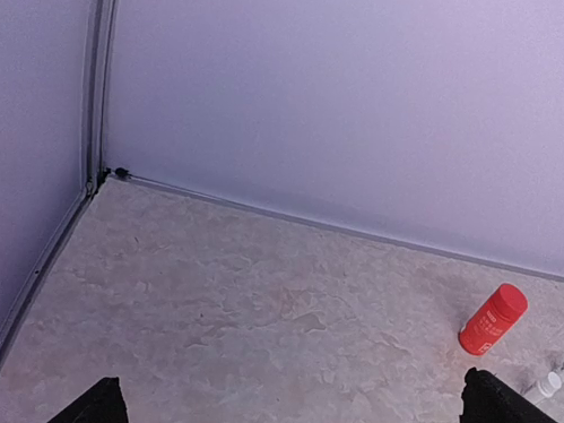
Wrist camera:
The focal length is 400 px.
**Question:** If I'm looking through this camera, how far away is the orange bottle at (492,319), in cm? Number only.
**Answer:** 47.5

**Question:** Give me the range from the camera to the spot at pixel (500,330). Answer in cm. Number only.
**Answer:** 47.4

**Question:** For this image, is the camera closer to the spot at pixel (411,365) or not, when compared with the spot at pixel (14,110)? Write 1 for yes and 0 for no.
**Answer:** 0

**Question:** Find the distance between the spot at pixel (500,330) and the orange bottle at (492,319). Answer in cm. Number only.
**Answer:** 2.2

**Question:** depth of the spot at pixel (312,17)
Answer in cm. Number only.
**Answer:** 47.5

